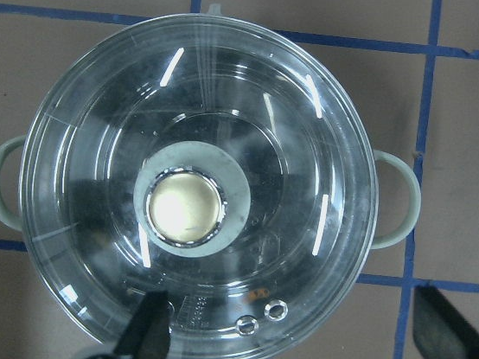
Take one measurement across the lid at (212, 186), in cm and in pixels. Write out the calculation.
Actual size ≈ 24.4 cm
Endpoints: (22, 186), (376, 186)
Size in pixels = 376 − 22 = 354 px
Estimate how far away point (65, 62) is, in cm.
40.2
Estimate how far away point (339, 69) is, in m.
0.406
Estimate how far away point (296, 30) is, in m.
0.404
